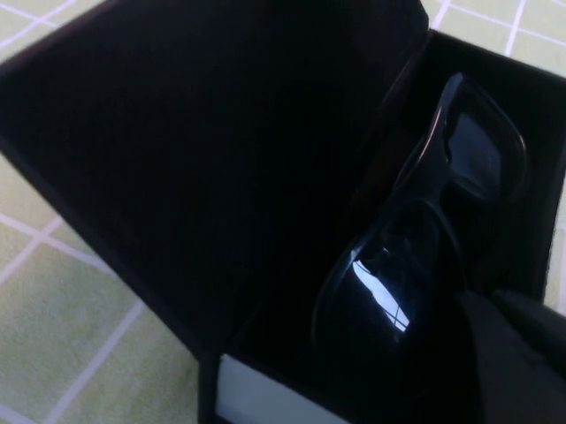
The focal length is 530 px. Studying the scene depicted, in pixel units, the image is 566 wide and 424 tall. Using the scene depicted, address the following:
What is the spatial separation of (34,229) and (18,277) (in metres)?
0.02

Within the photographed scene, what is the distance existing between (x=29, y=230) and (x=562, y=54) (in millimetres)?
264

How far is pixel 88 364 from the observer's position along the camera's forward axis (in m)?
0.14

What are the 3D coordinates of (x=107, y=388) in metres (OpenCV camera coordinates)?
(-0.044, 0.043, 0.137)

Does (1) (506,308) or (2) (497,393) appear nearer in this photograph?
(2) (497,393)

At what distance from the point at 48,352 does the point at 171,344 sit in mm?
32

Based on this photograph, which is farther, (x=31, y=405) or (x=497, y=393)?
(x=31, y=405)

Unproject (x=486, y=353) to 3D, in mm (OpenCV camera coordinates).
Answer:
(33, 22, 86)

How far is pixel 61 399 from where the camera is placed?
0.13 m

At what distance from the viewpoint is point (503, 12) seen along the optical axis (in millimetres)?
297

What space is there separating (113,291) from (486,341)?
0.11 m

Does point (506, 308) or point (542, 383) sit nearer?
point (542, 383)

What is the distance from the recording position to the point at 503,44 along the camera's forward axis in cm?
27.5

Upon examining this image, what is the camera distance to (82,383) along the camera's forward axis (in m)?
0.14

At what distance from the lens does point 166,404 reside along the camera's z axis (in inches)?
5.37

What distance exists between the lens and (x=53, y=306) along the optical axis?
0.15 meters

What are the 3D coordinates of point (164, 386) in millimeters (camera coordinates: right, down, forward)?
(-30, 43, 139)

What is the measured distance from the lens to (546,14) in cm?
30.3

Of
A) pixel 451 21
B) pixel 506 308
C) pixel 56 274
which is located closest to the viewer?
pixel 506 308

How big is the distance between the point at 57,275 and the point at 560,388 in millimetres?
132

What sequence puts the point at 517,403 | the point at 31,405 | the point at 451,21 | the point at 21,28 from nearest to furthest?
the point at 517,403 < the point at 31,405 < the point at 21,28 < the point at 451,21

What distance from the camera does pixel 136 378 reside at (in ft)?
0.46

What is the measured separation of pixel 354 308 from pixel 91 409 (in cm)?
7.3
